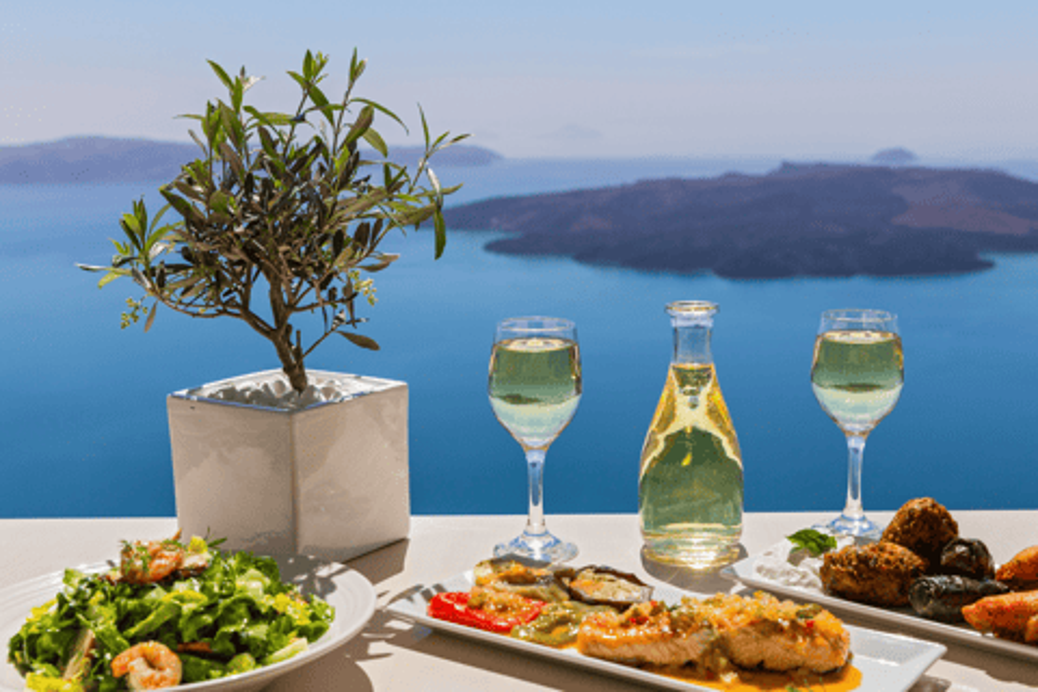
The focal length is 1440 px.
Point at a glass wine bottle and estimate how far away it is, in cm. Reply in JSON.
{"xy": [690, 455], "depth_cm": 104.8}
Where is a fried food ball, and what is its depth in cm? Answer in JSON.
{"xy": [872, 574], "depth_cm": 95.1}
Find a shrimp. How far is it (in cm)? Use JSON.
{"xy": [150, 561], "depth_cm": 89.5}
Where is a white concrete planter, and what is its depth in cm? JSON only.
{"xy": [295, 470], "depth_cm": 103.6}
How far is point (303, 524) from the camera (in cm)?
104.8
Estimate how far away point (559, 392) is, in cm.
103.8
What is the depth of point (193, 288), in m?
1.05
